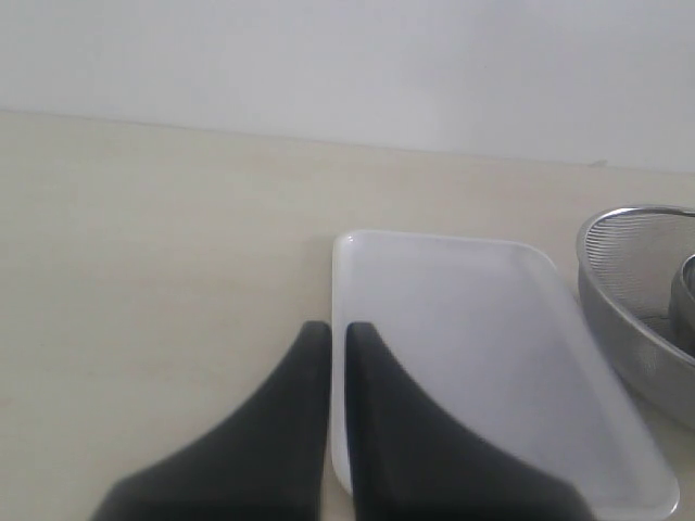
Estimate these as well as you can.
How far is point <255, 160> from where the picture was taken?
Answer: Roughly 58.5 cm.
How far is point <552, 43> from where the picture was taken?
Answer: Roughly 58.2 cm.
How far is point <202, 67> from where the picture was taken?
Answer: Roughly 58.7 cm.
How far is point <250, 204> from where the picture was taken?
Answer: Roughly 50.6 cm.
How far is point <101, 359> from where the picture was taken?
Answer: Roughly 33.4 cm.
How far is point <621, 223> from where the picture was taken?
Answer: Roughly 42.0 cm.
